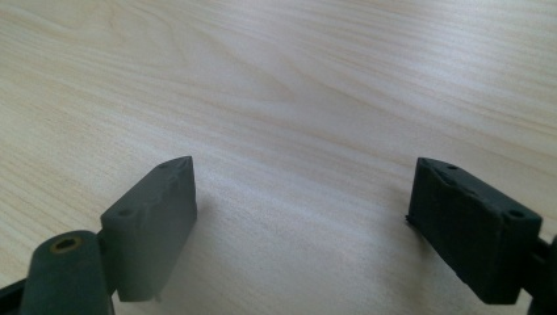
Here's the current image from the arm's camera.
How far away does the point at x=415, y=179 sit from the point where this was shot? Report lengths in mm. about 85 millimetres
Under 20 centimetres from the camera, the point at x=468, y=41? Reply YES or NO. YES
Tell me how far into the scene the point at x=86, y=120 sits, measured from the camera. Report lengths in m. about 0.124 metres
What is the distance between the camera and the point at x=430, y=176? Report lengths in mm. about 79 millimetres
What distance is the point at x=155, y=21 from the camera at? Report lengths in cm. about 15.7 centimetres
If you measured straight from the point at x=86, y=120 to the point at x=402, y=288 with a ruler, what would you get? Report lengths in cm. about 14.2 centimetres
